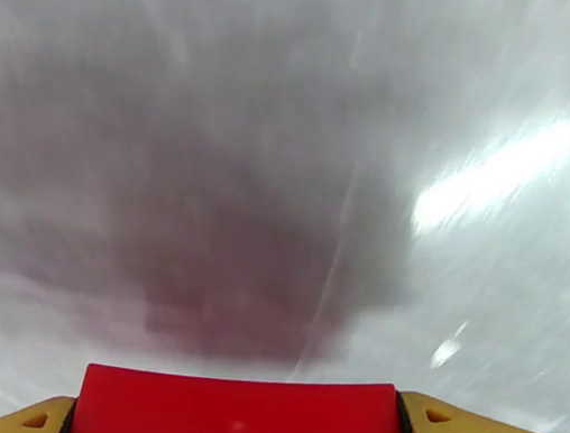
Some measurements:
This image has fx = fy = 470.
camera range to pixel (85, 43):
84 millimeters
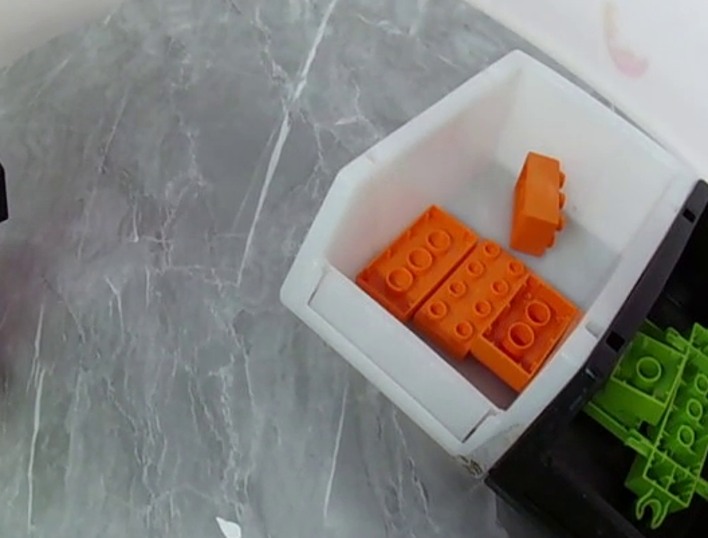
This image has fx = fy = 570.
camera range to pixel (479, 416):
215 millimeters
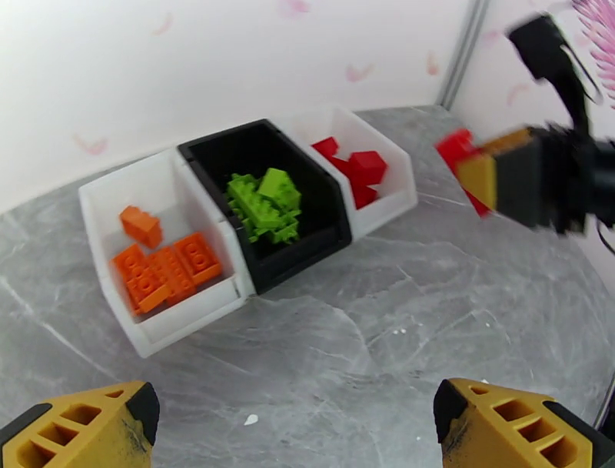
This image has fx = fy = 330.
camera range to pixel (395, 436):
246 millimeters
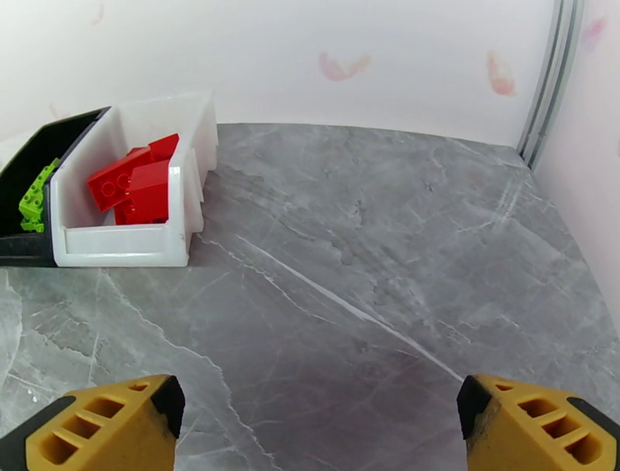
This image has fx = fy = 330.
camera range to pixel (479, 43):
330 millimeters
